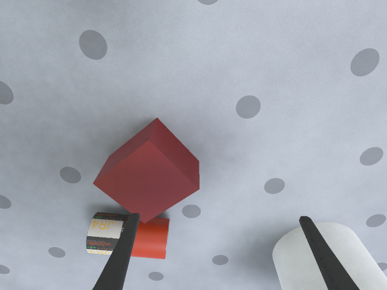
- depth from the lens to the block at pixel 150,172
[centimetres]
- Approximately 11.8cm.
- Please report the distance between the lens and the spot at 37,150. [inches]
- Approximately 5.6in.
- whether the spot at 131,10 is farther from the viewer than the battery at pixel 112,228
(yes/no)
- No.
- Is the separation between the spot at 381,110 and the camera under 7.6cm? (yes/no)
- No.
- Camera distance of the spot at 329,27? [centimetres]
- Approximately 10.9cm.
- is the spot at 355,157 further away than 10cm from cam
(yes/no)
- Yes.
